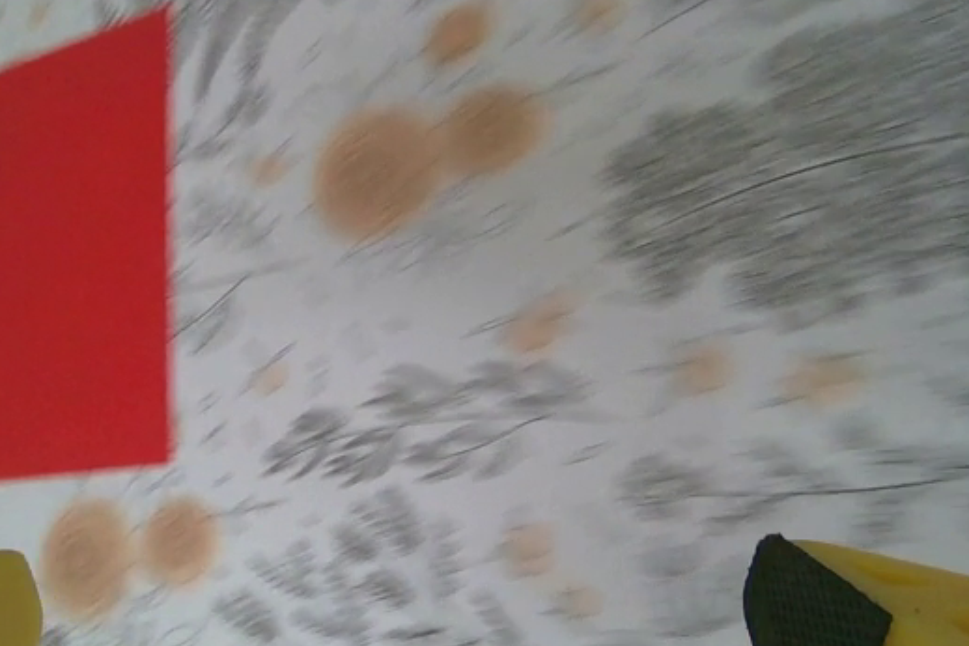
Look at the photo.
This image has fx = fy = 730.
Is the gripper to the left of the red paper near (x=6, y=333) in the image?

no

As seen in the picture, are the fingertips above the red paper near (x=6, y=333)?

no

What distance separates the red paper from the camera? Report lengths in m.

approximately 0.300 meters

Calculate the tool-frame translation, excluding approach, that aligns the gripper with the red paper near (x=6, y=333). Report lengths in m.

0.158 meters to the left and 0.068 meters down

